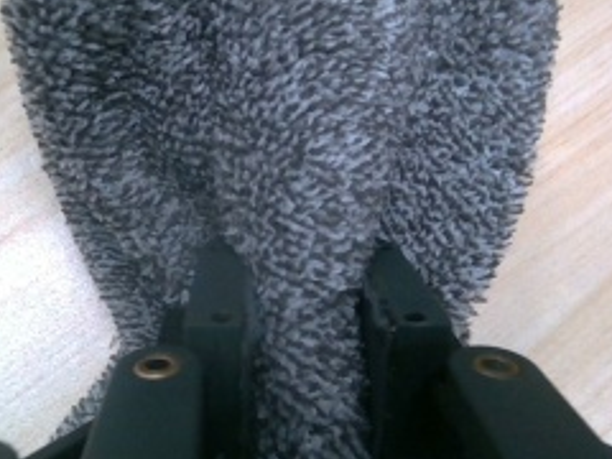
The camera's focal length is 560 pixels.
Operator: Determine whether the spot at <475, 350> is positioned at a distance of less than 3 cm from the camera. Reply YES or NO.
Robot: NO
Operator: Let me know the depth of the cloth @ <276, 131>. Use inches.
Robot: 3.5 in
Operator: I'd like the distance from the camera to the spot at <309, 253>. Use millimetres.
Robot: 85 mm
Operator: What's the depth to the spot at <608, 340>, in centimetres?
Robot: 12.8 cm
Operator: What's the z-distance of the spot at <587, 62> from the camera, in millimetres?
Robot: 147 mm
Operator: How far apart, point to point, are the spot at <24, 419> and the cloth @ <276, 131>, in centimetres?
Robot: 7.4 cm
